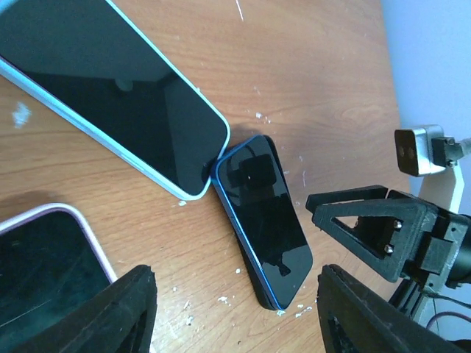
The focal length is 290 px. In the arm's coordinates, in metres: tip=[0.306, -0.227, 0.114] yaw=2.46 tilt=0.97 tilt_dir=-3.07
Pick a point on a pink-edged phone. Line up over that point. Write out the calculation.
Pink-edged phone: pixel (54, 265)
Spot straight below the gripper: (106, 258)
Offset right in the image ≈ -0.030 m
Offset up in the image ≈ 0.000 m
Image right, in the arm's axes = (cos(yaw), sin(yaw)) = (cos(2.46), sin(2.46)) = (-0.777, 0.630)
Image up, in the arm's axes = (-sin(yaw), cos(yaw)) = (-0.630, -0.777)
Move = offset right × image right + offset up × image up = -0.030 × (-0.777, 0.630) + 0.000 × (-0.630, -0.777) = (0.023, -0.019) m
New position = tip + move = (0.306, -0.227) + (0.023, -0.019) = (0.329, -0.246) m
Distance to move = √(0.023² + (-0.019)²) = 0.030 m
Lined up before moving (within 0.02 m)? 0.030 ≥ 0.02, so no
